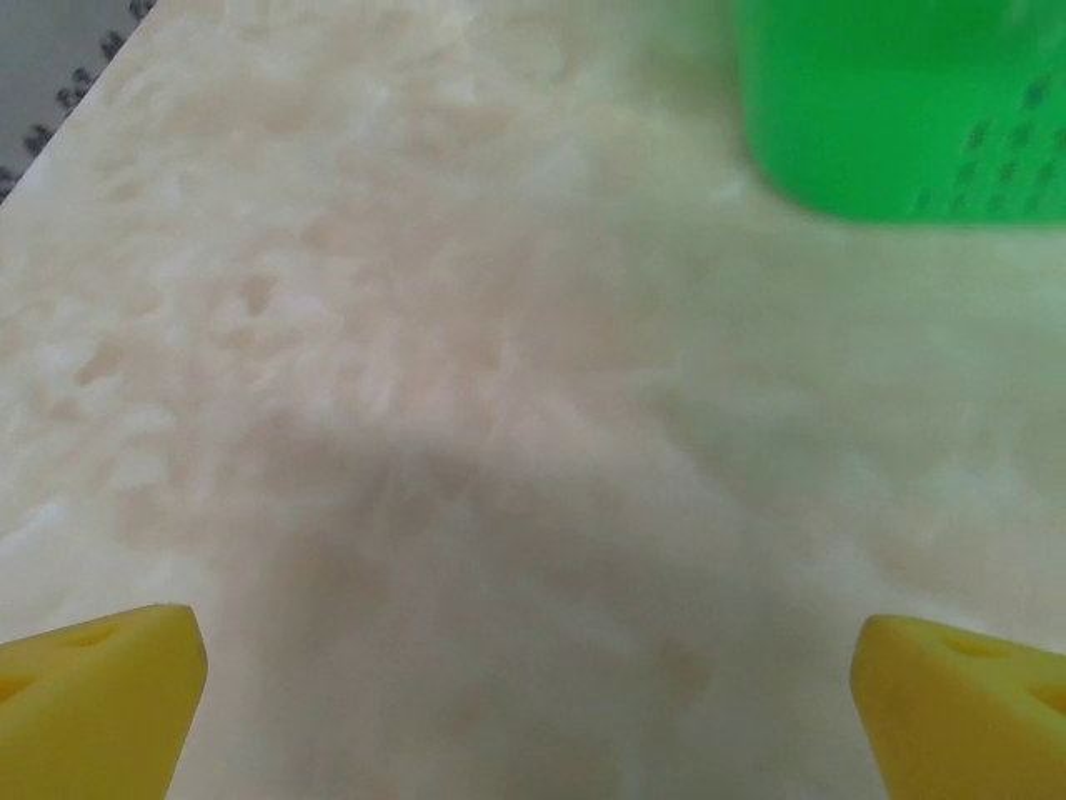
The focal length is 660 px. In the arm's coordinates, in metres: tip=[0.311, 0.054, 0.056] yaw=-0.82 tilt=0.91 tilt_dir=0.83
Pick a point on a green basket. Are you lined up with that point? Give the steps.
Green basket: at (893, 109)
Where the gripper would land if lowered straight down: (549, 668)
Gap right in the picture ~ 0.068 m
Gap up in the picture ~ 0.091 m
Picture right, in the arm's axes = (cos(yaw), sin(yaw)) = (cos(-0.82), sin(-0.82)) = (0.682, -0.731)
Picture up, in the arm's axes = (-sin(yaw), cos(yaw)) = (0.731, 0.682)
Move = gap right * picture right + gap up * picture up = 0.068 * (0.682, -0.731) + 0.091 * (0.731, 0.682) = (0.113, 0.012) m
Target = tip + move = (0.311, 0.054) + (0.113, 0.012) = (0.424, 0.066) m
Length of the move = sqrt(0.113**2 + 0.012**2) = 0.114 m
Lined up (within 0.02 m)? 0.114 >= 0.02, so no
